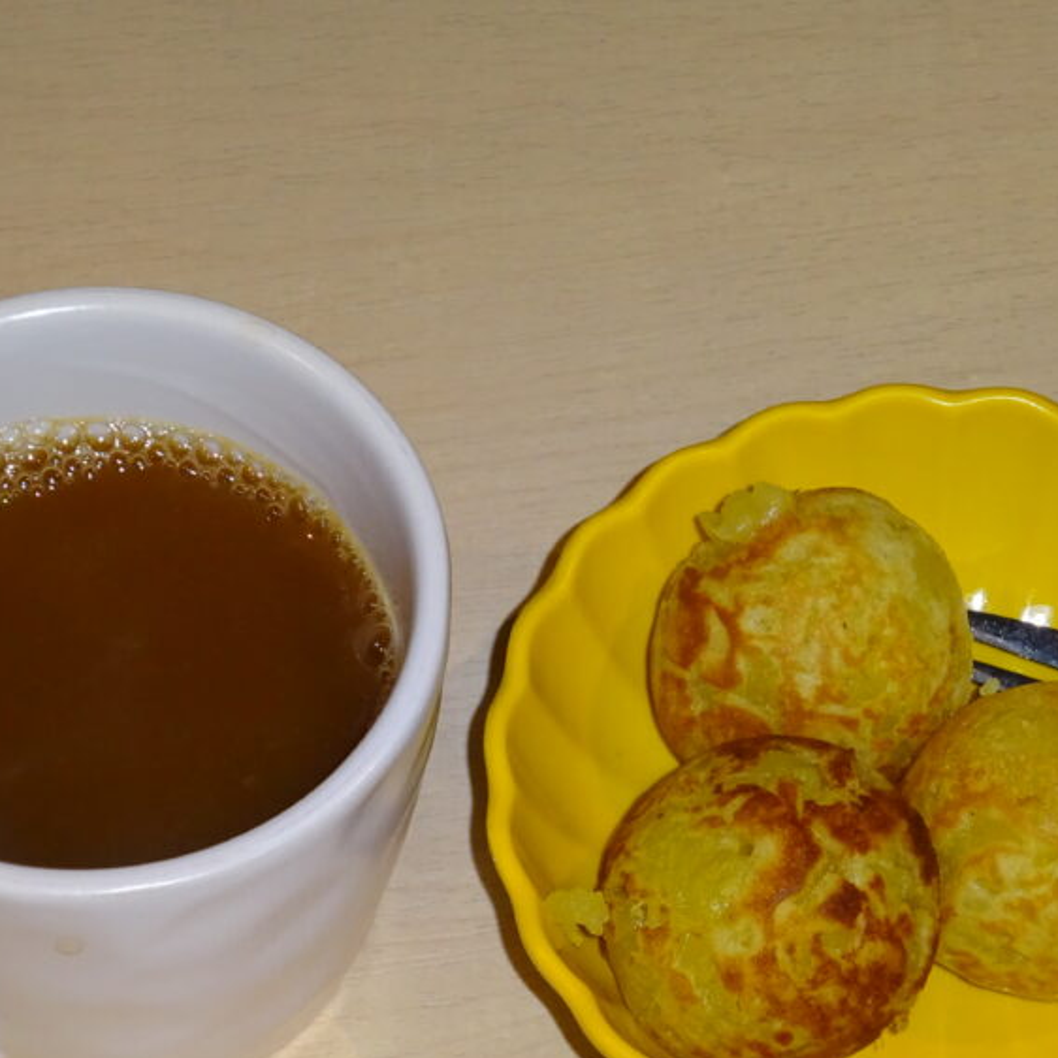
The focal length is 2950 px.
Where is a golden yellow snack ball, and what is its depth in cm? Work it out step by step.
Position in the image: (767, 906)
Opposite edges: (659, 1045), (874, 772)
Apparent size = sqrt((874 - 659)^2 + (1045 - 772)^2) = 347 px
True size ≈ 4.5 cm
Distance from the camera = focal length * true size / apparent size = 2950 * 4.5 / 347 = 38.3 cm
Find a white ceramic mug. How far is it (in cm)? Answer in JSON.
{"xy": [36, 927], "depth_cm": 33.3}
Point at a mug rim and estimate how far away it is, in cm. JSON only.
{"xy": [113, 878], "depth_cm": 33.1}
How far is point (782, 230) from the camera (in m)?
0.485
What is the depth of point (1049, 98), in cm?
50.2
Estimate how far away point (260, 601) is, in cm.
38.1
